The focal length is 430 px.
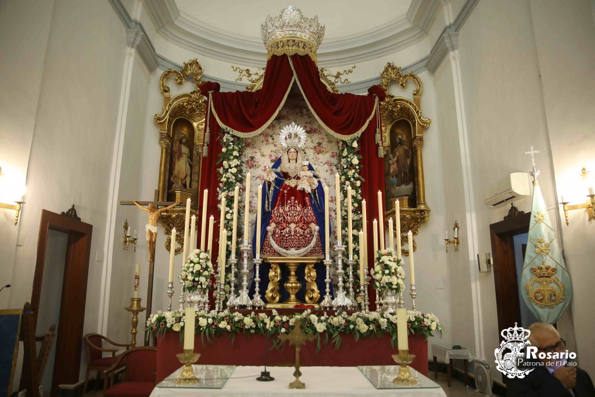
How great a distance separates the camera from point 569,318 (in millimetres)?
4309

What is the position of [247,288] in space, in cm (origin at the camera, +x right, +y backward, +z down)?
(-81, -705, 146)

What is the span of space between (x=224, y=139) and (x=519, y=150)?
4.56 m

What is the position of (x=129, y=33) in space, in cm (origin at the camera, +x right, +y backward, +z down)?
(-278, -715, -274)

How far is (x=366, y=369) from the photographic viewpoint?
9.41 feet

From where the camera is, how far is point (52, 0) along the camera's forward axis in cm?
489

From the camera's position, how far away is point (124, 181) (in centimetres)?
689

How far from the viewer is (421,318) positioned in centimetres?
413

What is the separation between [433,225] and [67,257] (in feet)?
18.9

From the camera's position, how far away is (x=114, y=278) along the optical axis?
6.39m

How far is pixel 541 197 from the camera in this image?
447cm

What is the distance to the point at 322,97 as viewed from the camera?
7.13 m

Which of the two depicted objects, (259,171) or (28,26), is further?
(259,171)

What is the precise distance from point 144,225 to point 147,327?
335 centimetres

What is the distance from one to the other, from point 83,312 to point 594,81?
639cm

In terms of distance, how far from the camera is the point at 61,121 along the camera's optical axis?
17.3 ft

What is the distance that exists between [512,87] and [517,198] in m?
1.46

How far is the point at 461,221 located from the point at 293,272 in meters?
2.78

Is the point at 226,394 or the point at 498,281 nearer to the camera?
the point at 226,394

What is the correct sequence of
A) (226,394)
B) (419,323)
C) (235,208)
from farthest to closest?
(235,208) → (419,323) → (226,394)

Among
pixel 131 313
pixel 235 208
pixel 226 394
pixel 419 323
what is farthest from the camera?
pixel 131 313

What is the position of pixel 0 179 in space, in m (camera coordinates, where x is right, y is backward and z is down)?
(-2.82, -4.09, -0.18)

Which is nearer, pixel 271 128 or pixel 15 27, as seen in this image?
pixel 15 27
